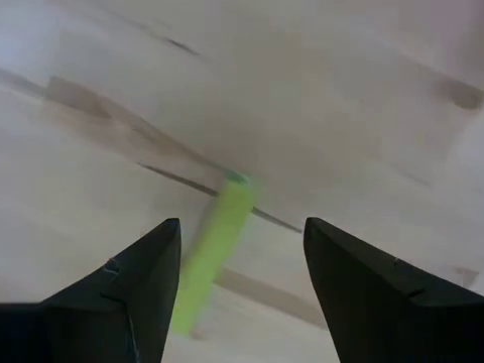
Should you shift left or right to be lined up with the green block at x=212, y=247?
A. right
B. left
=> B.
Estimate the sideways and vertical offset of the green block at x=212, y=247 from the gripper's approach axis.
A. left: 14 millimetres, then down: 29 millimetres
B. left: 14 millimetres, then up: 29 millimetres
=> A.
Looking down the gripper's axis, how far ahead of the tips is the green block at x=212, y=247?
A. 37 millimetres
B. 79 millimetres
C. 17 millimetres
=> A.
